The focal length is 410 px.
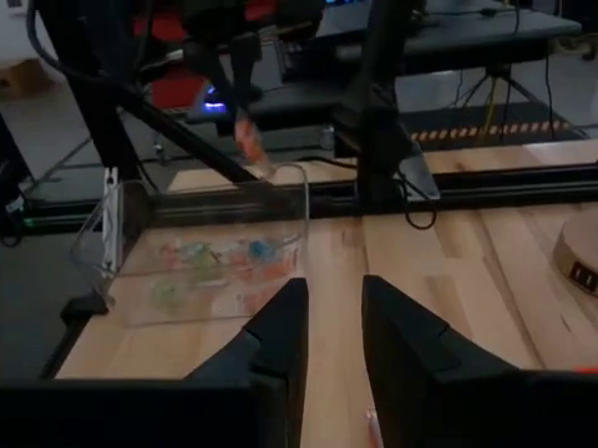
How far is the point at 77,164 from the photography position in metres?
2.925

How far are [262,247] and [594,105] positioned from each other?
378 mm

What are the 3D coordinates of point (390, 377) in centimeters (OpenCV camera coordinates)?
(1.8, 3.0, 7.9)

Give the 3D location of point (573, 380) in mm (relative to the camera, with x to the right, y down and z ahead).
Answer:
(24, 14, 36)

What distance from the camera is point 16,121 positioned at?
3760 mm

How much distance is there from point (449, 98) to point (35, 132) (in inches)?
136.58

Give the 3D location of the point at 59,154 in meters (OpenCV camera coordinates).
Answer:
(-1.833, -0.528, 3.017)

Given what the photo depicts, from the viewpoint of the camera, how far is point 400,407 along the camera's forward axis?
0.075 meters

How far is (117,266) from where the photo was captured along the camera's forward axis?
0.546 meters

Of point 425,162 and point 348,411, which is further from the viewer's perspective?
point 425,162

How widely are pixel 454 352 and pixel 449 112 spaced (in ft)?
10.642

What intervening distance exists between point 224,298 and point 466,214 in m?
0.344

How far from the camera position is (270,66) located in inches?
41.15

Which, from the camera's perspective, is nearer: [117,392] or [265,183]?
[117,392]

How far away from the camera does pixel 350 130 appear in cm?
51.6

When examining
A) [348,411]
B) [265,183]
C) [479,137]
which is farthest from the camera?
[479,137]

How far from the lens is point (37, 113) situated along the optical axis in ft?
12.674

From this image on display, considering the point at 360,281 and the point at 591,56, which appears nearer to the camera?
the point at 360,281

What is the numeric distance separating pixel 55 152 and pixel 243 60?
10.804 ft

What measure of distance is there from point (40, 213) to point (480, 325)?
2.220 feet

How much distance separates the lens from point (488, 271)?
0.469 meters

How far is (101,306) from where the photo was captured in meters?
0.483

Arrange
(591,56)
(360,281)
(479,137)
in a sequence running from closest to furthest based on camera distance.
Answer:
(360,281) → (479,137) → (591,56)
